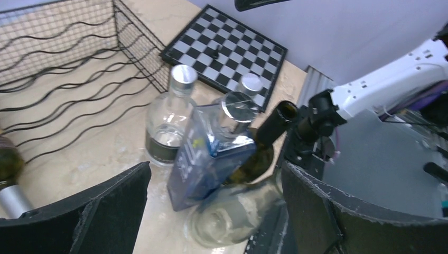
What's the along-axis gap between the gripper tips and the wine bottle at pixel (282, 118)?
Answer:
About 8.8 cm.
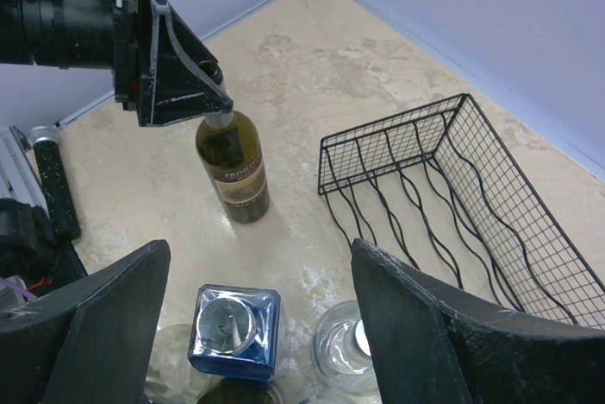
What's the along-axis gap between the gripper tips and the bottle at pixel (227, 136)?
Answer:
About 24.5 cm.
